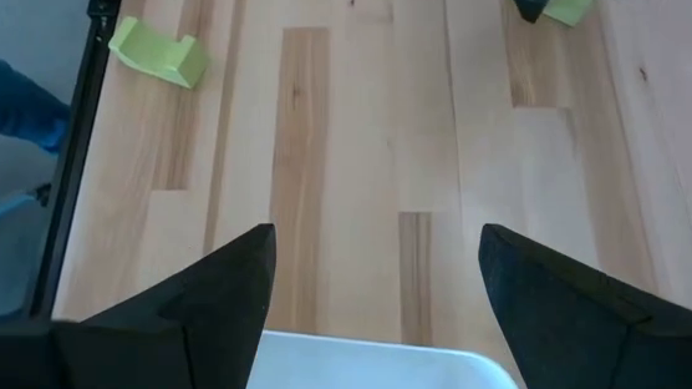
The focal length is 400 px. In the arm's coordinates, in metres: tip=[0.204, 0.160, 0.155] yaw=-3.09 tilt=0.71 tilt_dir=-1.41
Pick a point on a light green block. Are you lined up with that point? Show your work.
Light green block: pixel (570, 1)
Going straight down, the gripper lands at: (383, 288)
Offset right in the picture ≈ 0.158 m
Offset up in the picture ≈ 0.224 m
Picture right, in the arm's axes = (cos(yaw), sin(yaw)) = (cos(-3.09), sin(-3.09)) = (-0.999, -0.052)
Picture up, in the arm's axes = (-sin(yaw), cos(yaw)) = (0.052, -0.999)
Move = offset right · picture right + offset up · picture up = 0.158 · (-0.999, -0.052) + 0.224 · (0.052, -0.999) = (-0.146, -0.232) m
Target = tip + move = (0.204, 0.160) + (-0.146, -0.232) = (0.058, -0.072) m
Distance to move = √((-0.146)² + (-0.232)²) = 0.274 m
Lined up (within 0.02 m)? 0.274 ≥ 0.02, so no
